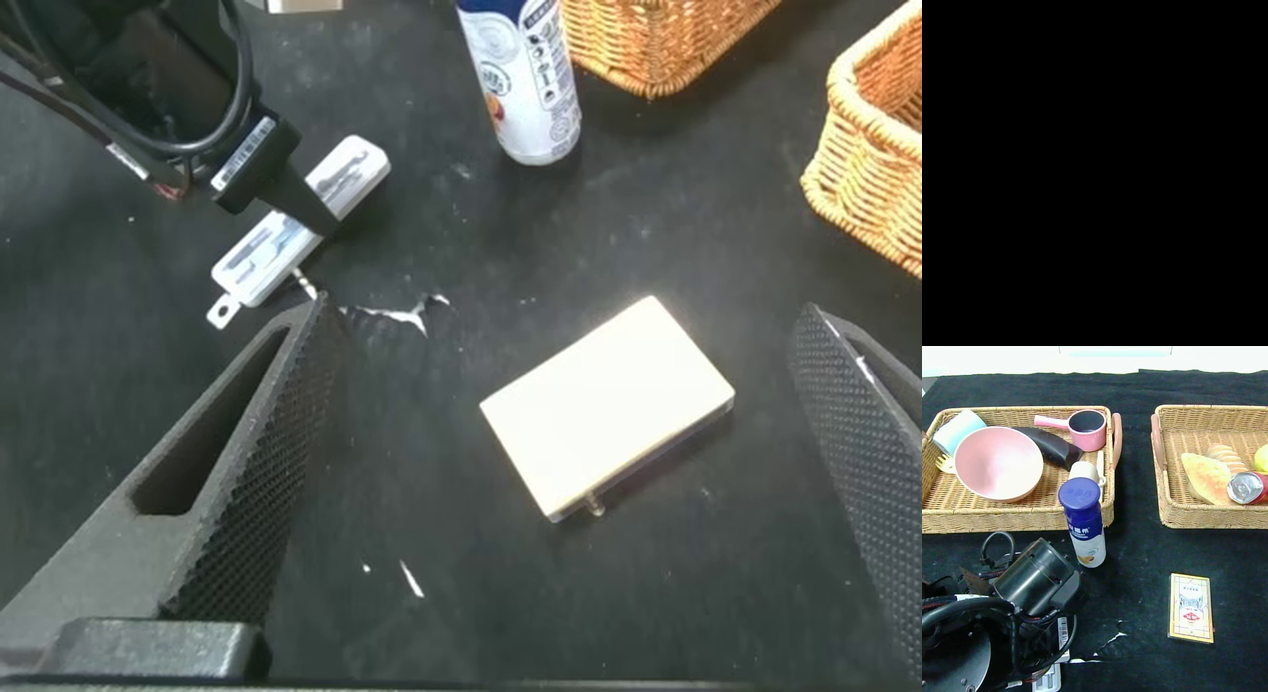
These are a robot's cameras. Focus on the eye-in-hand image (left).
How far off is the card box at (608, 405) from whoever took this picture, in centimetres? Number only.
27.2
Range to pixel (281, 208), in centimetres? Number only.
33.7
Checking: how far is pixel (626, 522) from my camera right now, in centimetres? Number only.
26.3
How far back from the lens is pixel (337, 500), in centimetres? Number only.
31.2
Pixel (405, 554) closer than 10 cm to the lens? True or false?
false
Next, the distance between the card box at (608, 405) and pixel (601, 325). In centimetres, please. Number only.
4.0
